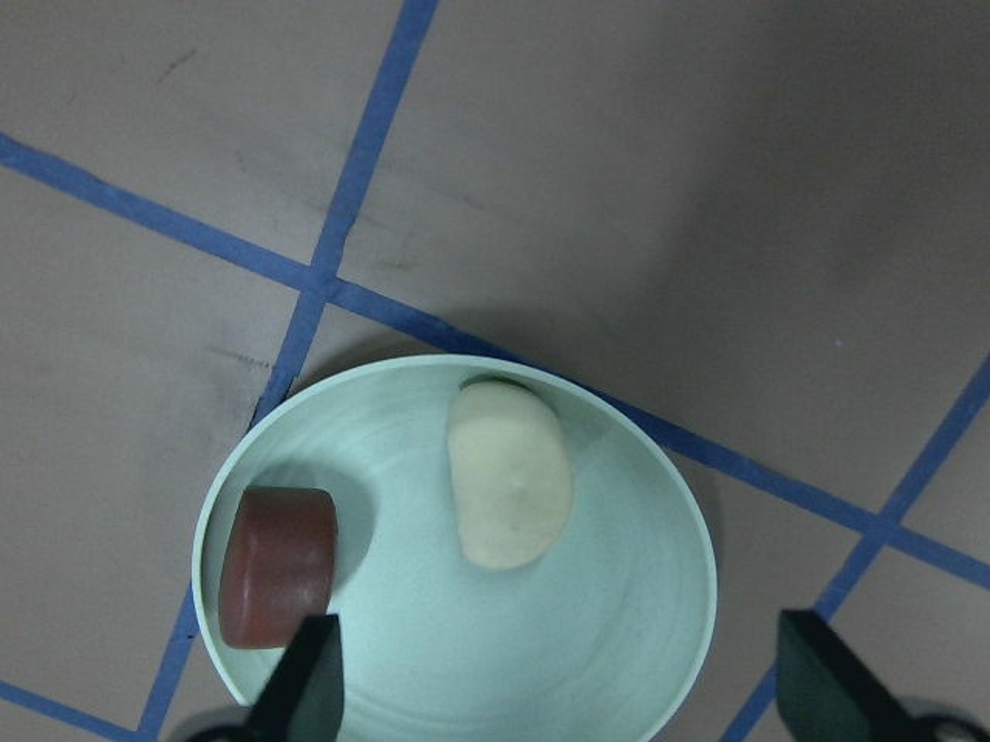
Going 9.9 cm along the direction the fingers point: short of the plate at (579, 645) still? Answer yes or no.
Yes

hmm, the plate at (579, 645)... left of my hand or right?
My answer: right.

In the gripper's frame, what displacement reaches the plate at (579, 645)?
Move 2.1 cm to the right, 7.1 cm down and 13.4 cm forward.

